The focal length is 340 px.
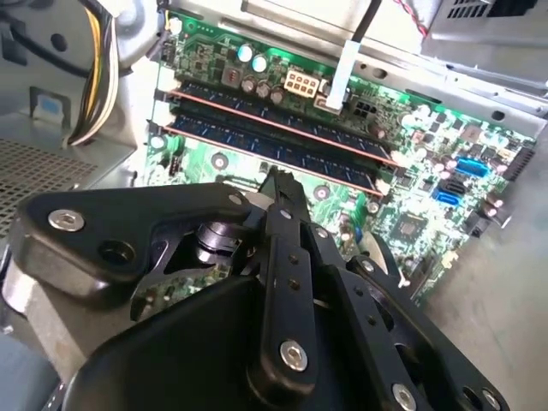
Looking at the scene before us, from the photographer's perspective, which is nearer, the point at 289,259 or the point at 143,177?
the point at 289,259

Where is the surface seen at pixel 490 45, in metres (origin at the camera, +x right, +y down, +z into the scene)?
(0.089, -0.065, 0.137)

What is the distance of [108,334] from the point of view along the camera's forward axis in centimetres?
6.2

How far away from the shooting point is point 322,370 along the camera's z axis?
0.070 meters

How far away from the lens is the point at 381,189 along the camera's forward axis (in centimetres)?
21.9

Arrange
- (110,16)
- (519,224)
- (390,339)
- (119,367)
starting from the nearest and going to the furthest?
(119,367), (390,339), (110,16), (519,224)

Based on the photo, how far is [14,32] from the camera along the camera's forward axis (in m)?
0.207

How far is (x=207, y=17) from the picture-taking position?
0.197 m

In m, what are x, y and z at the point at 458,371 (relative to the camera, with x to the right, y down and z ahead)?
(0.046, 0.041, 0.083)

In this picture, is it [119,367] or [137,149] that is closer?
[119,367]

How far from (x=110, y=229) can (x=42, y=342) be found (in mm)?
25

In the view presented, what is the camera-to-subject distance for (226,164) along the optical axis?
234 mm

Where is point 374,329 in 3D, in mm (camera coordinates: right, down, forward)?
(24, 29, 79)

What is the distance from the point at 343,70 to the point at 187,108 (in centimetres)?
9.6

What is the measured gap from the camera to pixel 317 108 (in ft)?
0.694

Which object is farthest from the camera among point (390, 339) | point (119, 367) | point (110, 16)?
point (110, 16)

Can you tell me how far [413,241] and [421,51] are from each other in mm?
134

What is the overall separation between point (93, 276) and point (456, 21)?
19.7 cm

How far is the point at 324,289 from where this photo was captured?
9.8 centimetres

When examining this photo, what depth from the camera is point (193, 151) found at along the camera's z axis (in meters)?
0.231

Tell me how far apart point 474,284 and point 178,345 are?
0.244 metres

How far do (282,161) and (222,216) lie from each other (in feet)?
0.349

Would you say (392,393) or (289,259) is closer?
(392,393)
